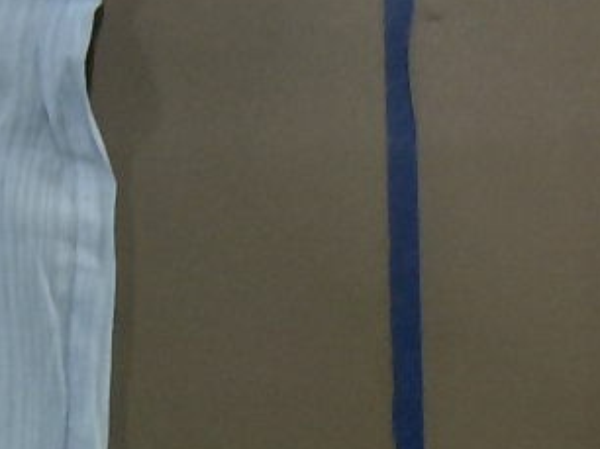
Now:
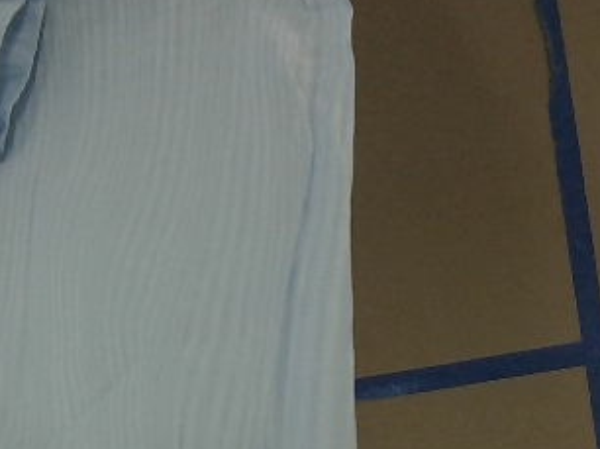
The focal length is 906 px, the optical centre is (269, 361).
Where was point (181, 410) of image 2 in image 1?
out of view
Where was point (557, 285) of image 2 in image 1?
out of view
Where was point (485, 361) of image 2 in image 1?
out of view
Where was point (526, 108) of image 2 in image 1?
out of view
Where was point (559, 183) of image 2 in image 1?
out of view
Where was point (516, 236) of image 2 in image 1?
out of view
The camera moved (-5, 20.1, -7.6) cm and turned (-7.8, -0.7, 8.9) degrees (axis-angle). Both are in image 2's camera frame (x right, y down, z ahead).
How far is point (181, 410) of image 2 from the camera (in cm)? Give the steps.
Same point in image 1: out of view, so can't triangulate
Estimated depth ≈ 33.6 cm
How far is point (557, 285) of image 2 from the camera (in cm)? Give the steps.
Same point in image 1: out of view, so can't triangulate
Estimated depth ≈ 36.6 cm
